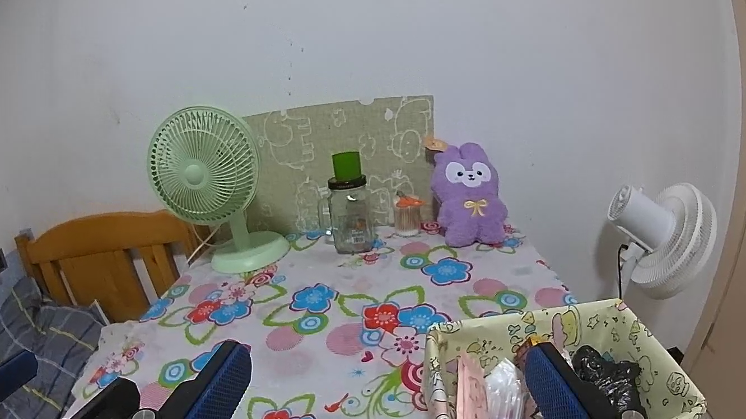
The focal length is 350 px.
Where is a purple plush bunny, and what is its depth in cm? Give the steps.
Pixel: (466, 182)
Endpoints: (439, 201), (498, 190)
Span in pixels = √((498 - 439)² + (201 - 190)²) = 60 px
Real span ≈ 11.8 cm
Depth = focal length · real span / span in pixels = 350 · 11.8 / 60 = 68.8 cm
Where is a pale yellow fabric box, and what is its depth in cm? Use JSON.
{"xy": [606, 325], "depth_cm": 28.4}
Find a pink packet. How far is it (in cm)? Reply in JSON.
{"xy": [472, 406], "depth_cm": 22.6}
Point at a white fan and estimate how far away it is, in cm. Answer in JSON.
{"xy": [671, 230], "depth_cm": 57.6}
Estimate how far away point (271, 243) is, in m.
0.692
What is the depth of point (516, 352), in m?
0.287
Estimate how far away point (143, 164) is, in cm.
70.1
